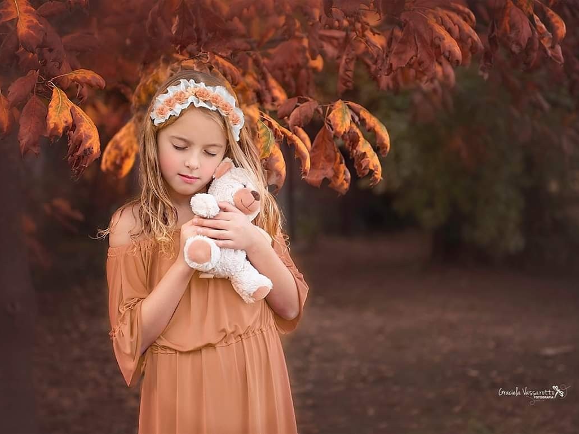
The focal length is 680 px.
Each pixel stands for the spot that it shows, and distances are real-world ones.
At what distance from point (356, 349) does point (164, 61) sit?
4.58 metres

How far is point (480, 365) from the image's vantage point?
592 cm

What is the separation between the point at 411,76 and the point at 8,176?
2123 millimetres

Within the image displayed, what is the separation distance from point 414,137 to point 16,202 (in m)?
6.06

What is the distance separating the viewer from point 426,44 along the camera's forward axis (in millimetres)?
2128

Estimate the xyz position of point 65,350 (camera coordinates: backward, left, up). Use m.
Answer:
(-6.61, 2.18, -1.29)

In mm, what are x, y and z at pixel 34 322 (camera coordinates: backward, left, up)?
(-3635, 1362, -561)

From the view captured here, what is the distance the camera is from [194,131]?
6.32 ft

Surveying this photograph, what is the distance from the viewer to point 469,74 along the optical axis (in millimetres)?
7315

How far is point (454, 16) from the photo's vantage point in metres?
2.35

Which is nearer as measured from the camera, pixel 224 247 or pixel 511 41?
pixel 224 247

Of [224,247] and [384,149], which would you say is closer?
[224,247]

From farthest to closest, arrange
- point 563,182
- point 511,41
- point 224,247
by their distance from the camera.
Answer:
point 563,182, point 511,41, point 224,247

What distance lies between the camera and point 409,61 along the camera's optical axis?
2149 mm

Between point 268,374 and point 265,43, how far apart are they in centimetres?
168

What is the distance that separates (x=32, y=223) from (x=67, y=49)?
244 centimetres

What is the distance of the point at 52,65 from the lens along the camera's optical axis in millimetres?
1962

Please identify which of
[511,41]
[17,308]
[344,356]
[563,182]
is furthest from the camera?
[563,182]

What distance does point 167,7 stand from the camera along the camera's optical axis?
2.26 metres

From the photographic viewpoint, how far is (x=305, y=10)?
95.9 inches

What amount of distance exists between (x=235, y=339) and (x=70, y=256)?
878 cm

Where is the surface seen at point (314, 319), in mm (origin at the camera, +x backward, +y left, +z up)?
(-7999, -292, -1209)

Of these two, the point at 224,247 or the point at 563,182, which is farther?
the point at 563,182
